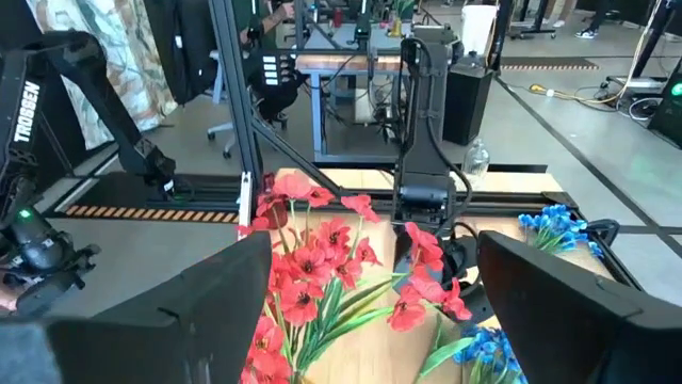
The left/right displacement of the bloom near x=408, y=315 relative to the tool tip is 40 millimeters to the right.
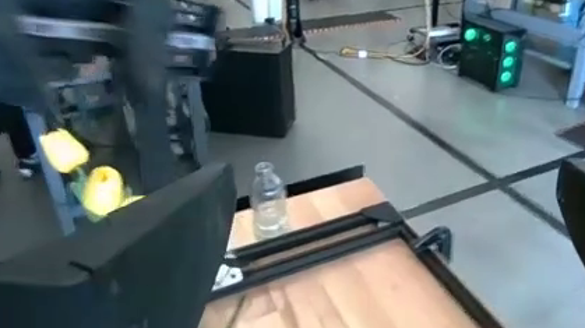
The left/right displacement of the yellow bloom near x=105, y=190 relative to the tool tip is 222 millimeters to the left.
